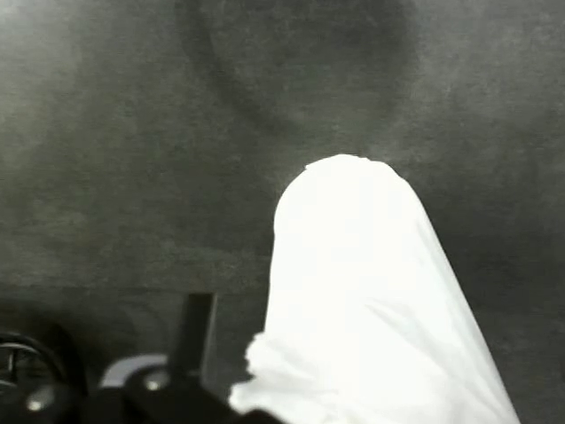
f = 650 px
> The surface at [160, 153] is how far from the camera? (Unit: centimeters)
About 32.4 cm.
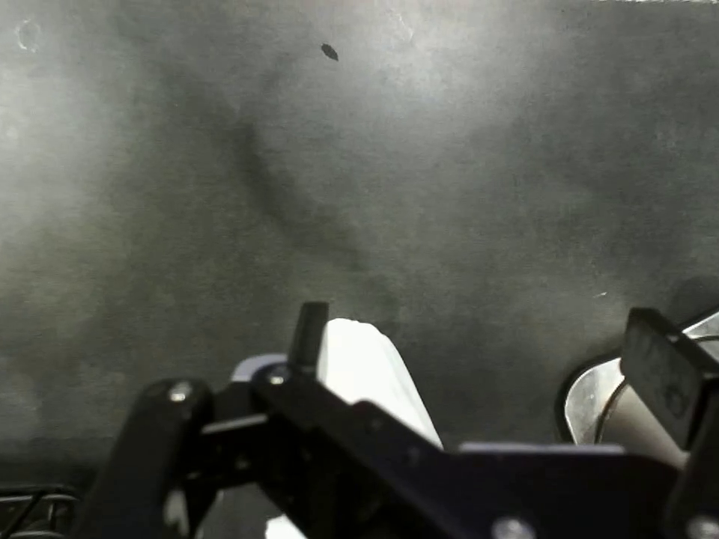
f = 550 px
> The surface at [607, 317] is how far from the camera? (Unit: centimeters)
About 37.4 cm.
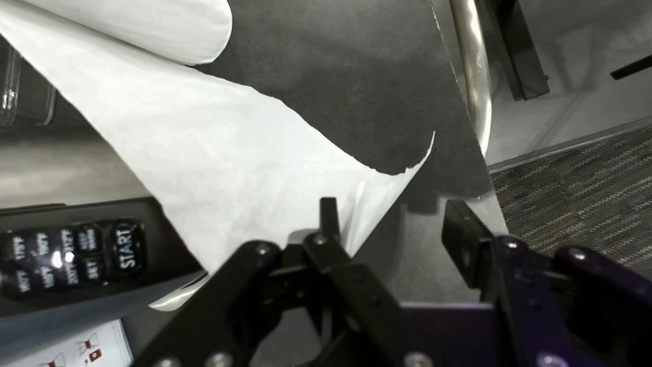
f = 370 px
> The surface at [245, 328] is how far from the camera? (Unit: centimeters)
About 9.6 cm.
